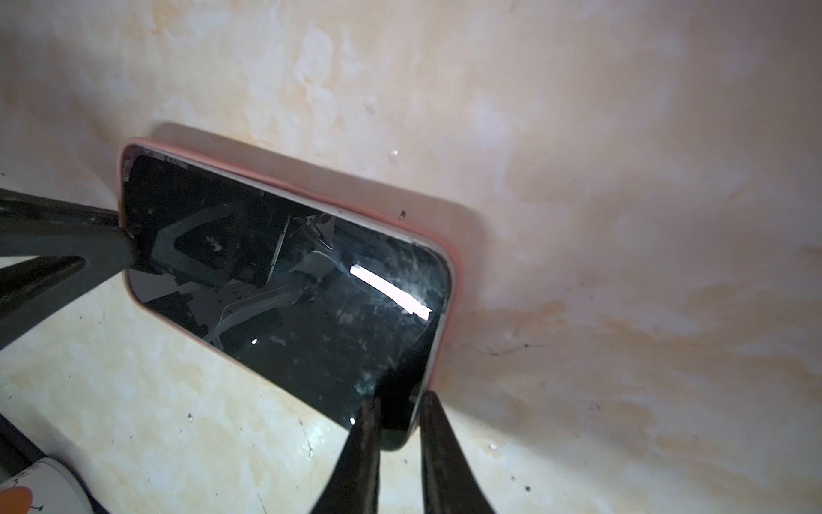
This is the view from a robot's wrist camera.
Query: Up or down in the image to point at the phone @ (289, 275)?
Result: Should be up.
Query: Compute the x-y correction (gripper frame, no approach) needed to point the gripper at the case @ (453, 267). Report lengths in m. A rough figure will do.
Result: Shift 0.02 m to the right and 0.04 m up.
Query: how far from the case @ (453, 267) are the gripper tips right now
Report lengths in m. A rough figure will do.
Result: The case @ (453, 267) is 0.05 m away.
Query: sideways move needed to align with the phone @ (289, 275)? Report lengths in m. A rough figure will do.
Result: It comes to 0.04 m to the left.
